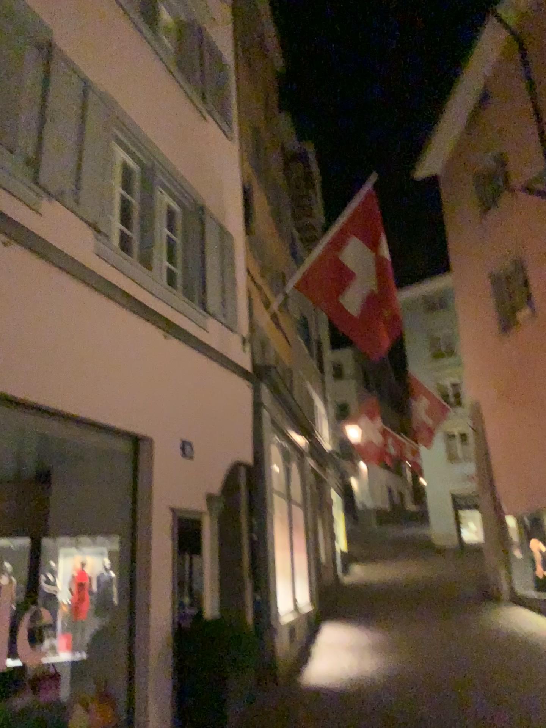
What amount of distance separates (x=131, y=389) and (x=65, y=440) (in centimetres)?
68

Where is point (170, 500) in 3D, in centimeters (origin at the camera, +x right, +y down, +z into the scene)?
(-82, 118, 493)

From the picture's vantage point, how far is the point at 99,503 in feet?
15.2

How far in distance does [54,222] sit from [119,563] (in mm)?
2610

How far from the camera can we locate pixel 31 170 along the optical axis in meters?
4.07

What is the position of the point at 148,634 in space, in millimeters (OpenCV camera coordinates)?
(-915, 2053, 4469)

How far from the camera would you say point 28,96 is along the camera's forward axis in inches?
164

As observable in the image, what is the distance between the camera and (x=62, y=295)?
4156 mm

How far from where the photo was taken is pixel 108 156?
489cm

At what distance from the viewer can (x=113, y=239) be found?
484 cm

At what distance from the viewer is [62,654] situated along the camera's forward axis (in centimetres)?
395

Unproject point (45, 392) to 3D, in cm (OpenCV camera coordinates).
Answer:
(-145, 23, 387)

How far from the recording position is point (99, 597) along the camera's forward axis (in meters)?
4.50

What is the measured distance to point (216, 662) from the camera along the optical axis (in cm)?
454
